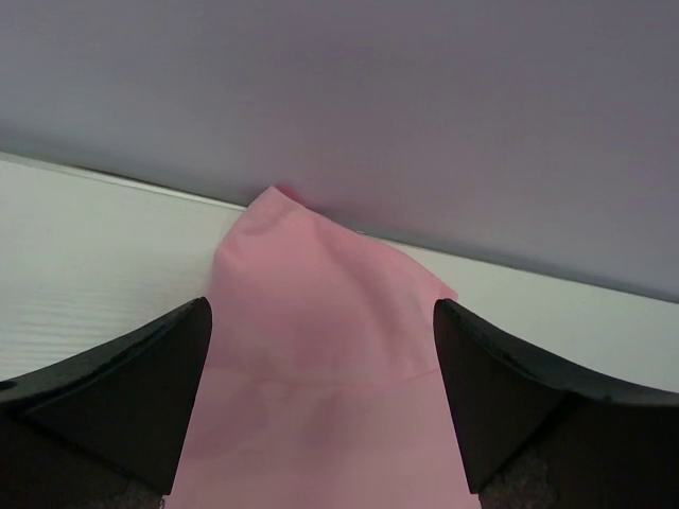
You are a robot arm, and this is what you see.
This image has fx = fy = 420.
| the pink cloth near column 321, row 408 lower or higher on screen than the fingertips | lower |
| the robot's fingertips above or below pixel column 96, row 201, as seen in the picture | below |
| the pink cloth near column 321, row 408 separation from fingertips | 11 centimeters |
